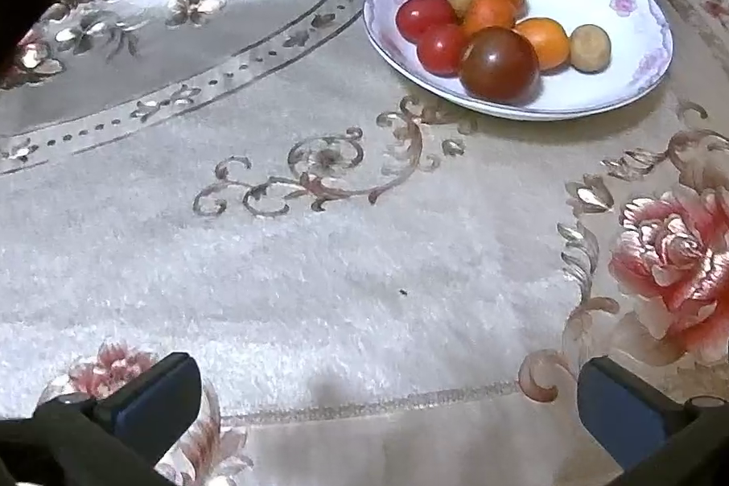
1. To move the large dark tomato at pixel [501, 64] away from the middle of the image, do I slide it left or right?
right
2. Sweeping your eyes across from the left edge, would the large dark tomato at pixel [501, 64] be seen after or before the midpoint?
after
